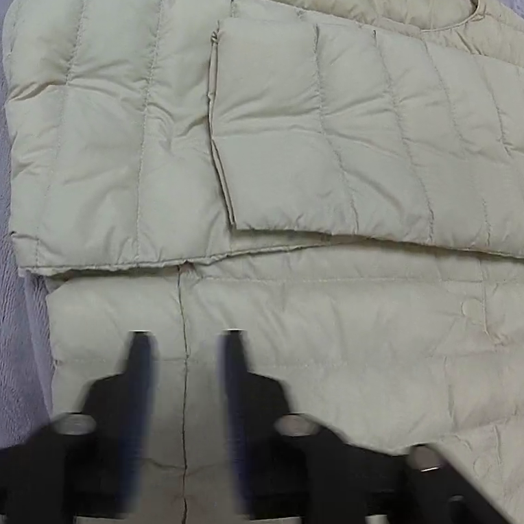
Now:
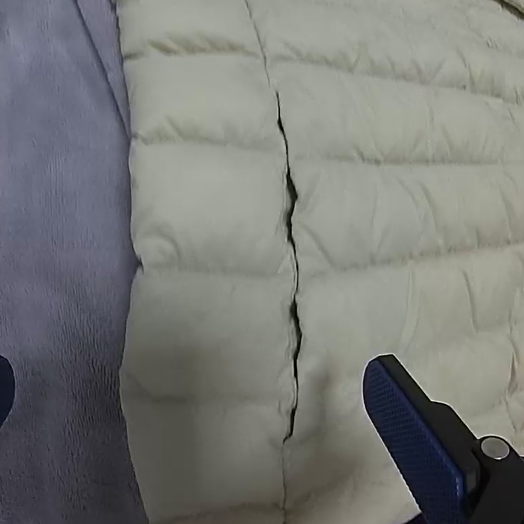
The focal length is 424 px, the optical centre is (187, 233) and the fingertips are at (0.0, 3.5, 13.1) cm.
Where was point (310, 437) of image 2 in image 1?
out of view
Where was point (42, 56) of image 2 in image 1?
out of view
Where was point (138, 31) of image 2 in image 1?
[66, 408]
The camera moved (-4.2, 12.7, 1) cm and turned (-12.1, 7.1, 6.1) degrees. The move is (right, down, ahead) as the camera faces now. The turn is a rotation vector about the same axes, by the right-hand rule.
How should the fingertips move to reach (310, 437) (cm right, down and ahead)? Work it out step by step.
Same point in image 1: out of view, so can't triangulate
Depth ~ 14.5 cm
Right of the camera ~ 4.8 cm
Down from the camera ~ 7.9 cm
Offset = (right, down, depth) - fingertips = (4.8, 7.9, 14.5) - (0.0, 3.5, 13.1) = (4.8, 4.4, 1.4) cm
Between the fingers? no
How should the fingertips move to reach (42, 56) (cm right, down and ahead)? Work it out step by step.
Same point in image 1: out of view, so can't triangulate
Depth ~ 17.3 cm
Right of the camera ~ -6.6 cm
Down from the camera ~ -8.1 cm
Offset = (right, down, depth) - fingertips = (-6.6, -8.1, 17.3) - (0.0, 3.5, 13.1) = (-6.6, -11.6, 4.2) cm
Between the fingers? no
